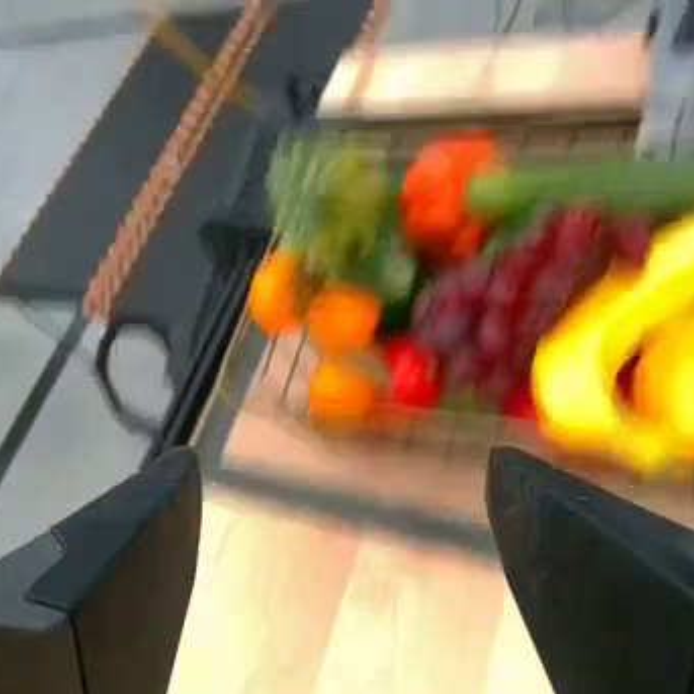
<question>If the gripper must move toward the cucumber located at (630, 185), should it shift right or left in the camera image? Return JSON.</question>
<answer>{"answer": "right"}</answer>
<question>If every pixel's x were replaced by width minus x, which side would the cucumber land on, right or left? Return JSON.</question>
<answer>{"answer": "left"}</answer>
